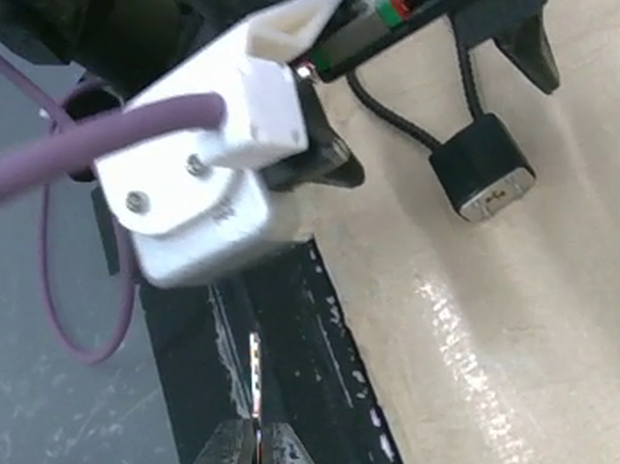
Does the camera see point [145, 261] from a shorter distance than point [100, 211]? Return a boolean.
true
Find the distance between point [136, 215] and the camera. Measure in mm. A rough figure will do.
182 millimetres
Checking: how far is point [520, 54] from my camera right now? Measure in mm. A rough figure will do.
269 millimetres
Which lies at a shorter distance from the camera: point [193, 336] or point [100, 229]?
point [193, 336]
Given 500 millimetres, is point [124, 388] nearer the camera than that? Return a boolean.
true
